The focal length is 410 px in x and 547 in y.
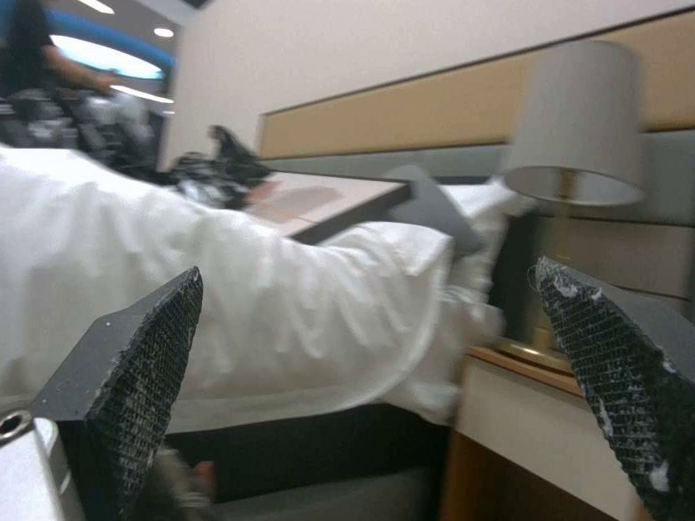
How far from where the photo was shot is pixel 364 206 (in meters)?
0.89

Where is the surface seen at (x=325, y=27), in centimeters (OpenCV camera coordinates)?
(-12.6, -97.4, 224.7)

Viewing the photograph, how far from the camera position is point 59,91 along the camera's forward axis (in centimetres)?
97.0

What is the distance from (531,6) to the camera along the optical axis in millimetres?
1393

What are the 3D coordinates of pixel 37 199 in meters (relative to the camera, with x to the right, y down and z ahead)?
(-0.320, -0.047, 0.404)

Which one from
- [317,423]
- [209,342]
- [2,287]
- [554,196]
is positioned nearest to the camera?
[2,287]

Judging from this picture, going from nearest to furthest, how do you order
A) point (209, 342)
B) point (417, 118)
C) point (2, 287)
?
point (2, 287)
point (209, 342)
point (417, 118)

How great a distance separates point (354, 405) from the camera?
2.386 feet

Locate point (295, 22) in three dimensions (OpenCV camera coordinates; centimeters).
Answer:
(-32.3, -109.6, 247.9)

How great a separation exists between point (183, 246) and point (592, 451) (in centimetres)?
78.2

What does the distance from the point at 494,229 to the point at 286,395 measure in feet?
2.53

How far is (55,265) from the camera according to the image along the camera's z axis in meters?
0.41

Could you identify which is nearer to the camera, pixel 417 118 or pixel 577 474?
pixel 577 474

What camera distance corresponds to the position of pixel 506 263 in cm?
119.8

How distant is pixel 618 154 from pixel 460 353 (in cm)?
48.6

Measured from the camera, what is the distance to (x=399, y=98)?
170.3 centimetres

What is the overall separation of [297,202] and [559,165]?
2.104 ft

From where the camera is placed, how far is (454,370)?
101.7 cm

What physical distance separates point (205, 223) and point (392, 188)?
0.47 m

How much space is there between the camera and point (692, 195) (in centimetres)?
96.5

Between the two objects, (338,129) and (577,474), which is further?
(338,129)

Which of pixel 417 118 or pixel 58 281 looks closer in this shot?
pixel 58 281

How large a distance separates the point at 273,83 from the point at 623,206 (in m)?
2.07
